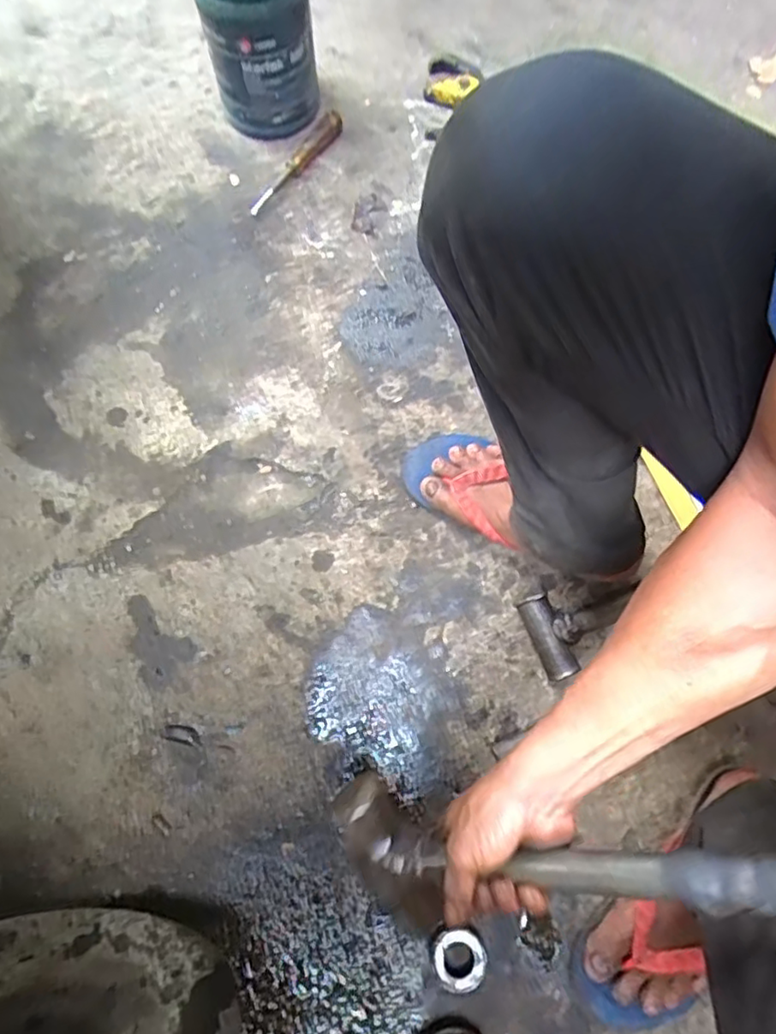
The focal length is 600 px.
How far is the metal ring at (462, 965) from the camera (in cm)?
56.1
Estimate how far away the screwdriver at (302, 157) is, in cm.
81.6
